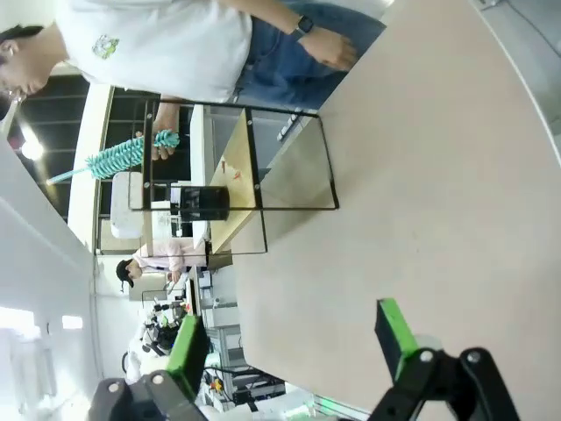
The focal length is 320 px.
Question: I want to know how far the surface at <407, 301> is from the shelf at pixel <235, 169>.
a. 0.2m
b. 0.4m
c. 0.1m
d. 0.7m
Answer: b

Question: Please tell me whether the surface at <551, 175> or the shelf at pixel <235, 169> is farther from the camera.
a. the shelf at pixel <235, 169>
b. the surface at <551, 175>
Answer: a

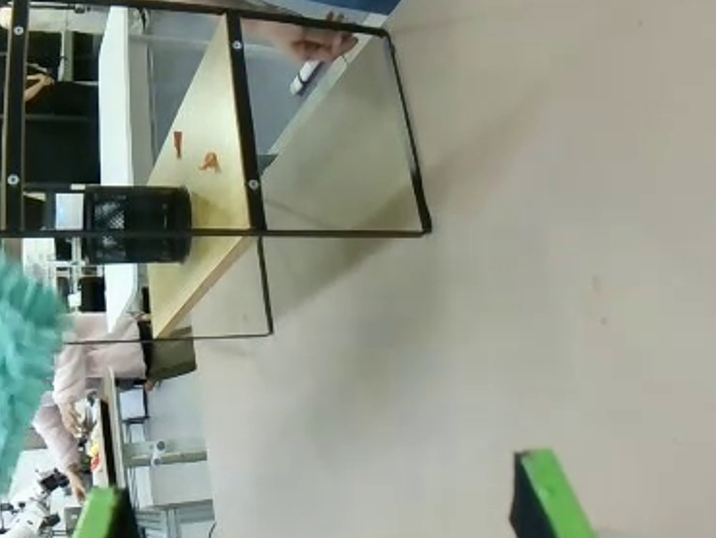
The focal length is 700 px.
Question: I want to know how far the shelf at pixel <208, 140> is from the surface at <49, 318>.
a. 0.2m
b. 0.3m
Answer: a

Question: Please tell me whether the surface at <28, 370> or the shelf at pixel <208, 140> is farther from the camera.
a. the shelf at pixel <208, 140>
b. the surface at <28, 370>
Answer: a

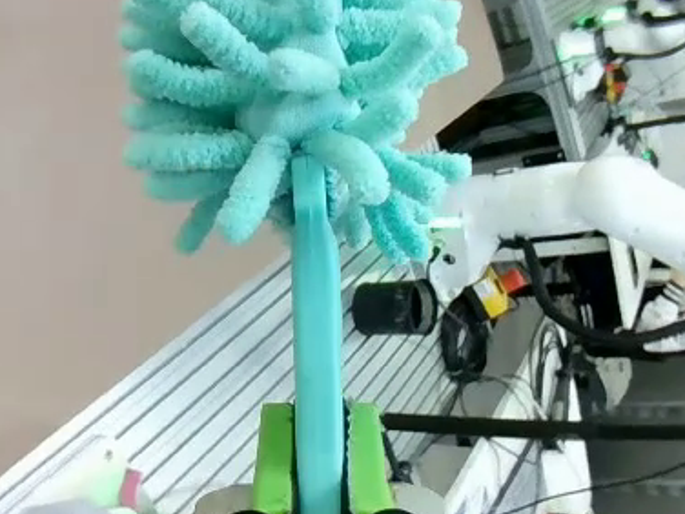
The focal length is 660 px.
Question: I want to know how far the turquoise duster at pixel <292, 15> is from the surface at <474, 123>.
a. 2.7m
b. 24.9m
c. 5.6m
d. 11.8m
Answer: a

Question: Please tell me whether the surface at <583, 432> or the surface at <602, 471> is farther from the camera.
a. the surface at <583, 432>
b. the surface at <602, 471>
Answer: b

